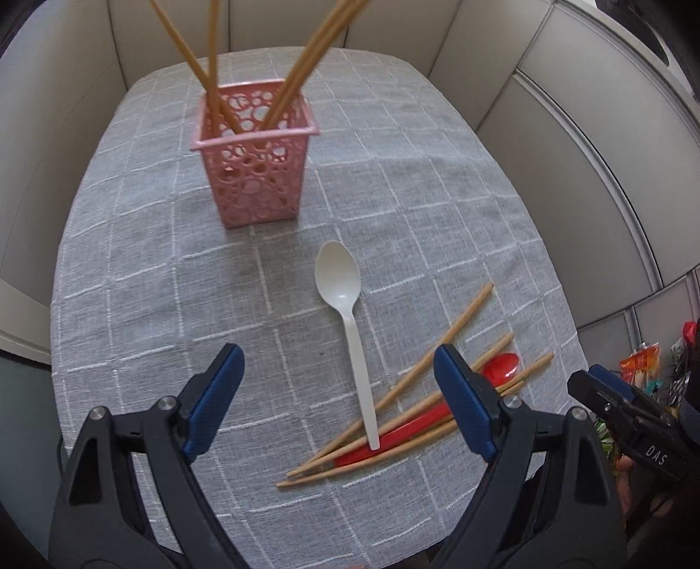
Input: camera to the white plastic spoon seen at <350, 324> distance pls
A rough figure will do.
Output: 0.19 metres
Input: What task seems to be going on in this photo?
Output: The gripper seems to be sorting utensils from the table into a pink holder.
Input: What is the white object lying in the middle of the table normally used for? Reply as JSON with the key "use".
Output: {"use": "eating or stirring food"}
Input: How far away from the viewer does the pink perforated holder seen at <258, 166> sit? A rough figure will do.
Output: 0.16 metres
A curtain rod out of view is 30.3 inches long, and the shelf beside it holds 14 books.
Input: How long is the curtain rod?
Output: 30.3 inches
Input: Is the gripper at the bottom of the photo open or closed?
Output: Open
